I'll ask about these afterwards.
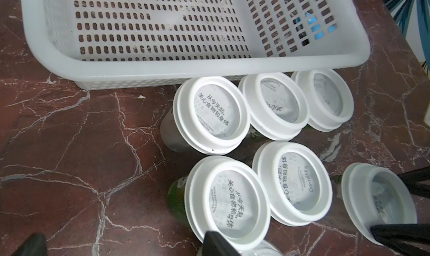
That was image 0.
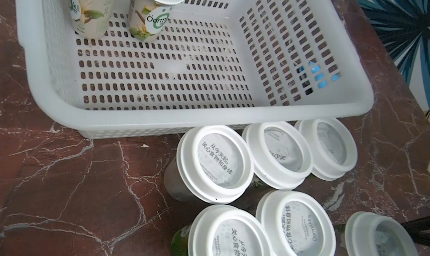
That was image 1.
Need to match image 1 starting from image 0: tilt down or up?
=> up
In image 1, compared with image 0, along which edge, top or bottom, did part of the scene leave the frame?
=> bottom
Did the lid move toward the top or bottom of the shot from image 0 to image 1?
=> bottom
